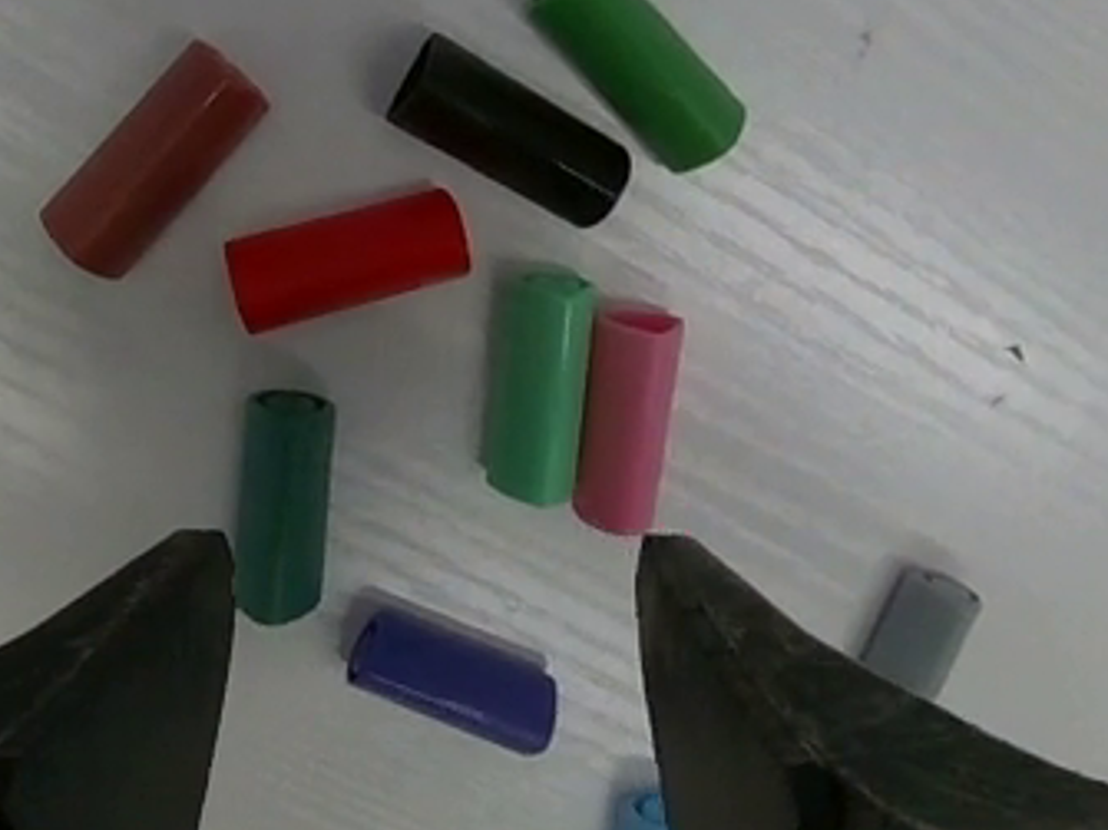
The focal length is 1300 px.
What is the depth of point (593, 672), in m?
0.197
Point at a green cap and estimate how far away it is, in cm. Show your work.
Pixel: (544, 315)
Edge pixels: (525, 500), (549, 270)
Size in the image = sqrt((549 - 525)^2 + (500 - 270)^2) = 231 px
Real size: about 3.2 cm
Depth = focal length * real size / size in the image = 1300 * 3.2 / 231 = 18.0 cm
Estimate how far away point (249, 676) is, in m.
0.188
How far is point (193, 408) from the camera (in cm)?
17.4
